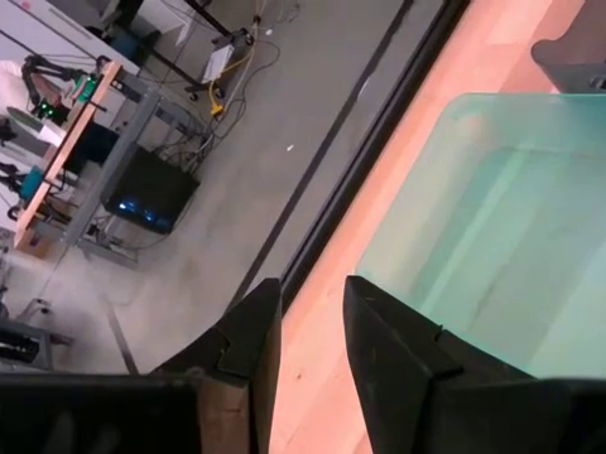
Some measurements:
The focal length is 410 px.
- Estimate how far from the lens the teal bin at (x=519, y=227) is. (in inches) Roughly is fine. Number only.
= 13
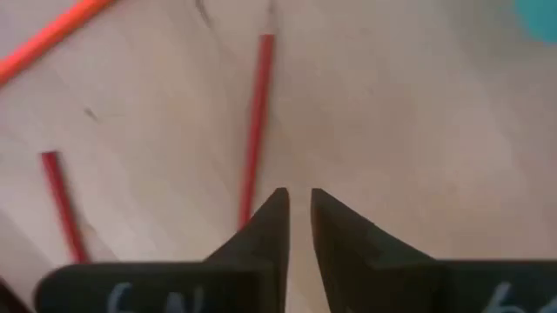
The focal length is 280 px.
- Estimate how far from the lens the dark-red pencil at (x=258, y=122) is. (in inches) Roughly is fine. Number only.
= 6
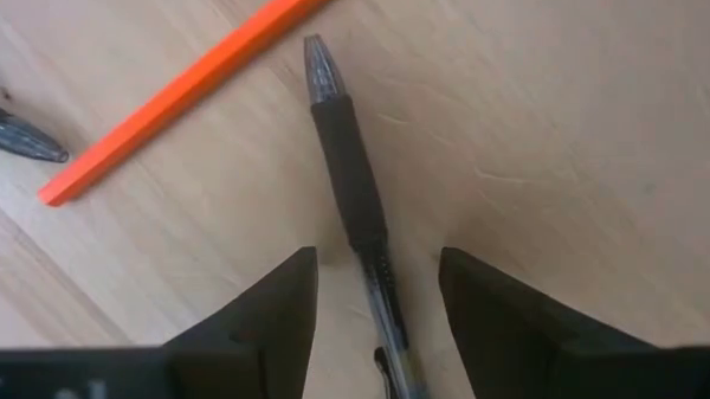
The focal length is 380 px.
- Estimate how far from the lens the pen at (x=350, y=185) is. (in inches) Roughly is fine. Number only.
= 4
